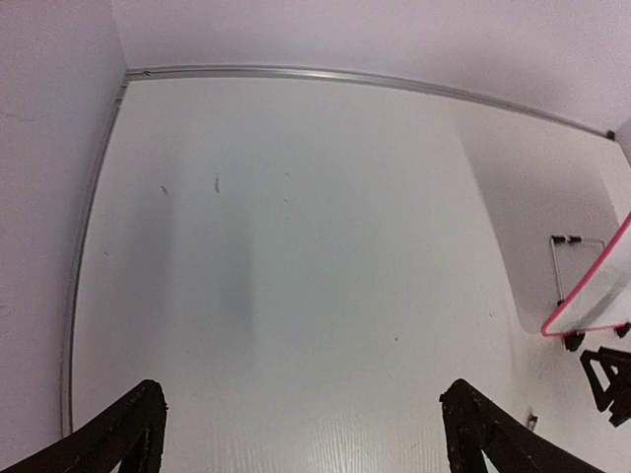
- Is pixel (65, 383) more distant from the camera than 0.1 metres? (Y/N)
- Y
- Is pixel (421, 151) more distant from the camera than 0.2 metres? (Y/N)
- Y
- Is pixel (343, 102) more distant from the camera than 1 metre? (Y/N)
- N
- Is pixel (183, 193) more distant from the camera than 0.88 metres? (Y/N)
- N
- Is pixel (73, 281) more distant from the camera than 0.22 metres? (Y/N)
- Y
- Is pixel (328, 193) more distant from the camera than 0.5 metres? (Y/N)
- N
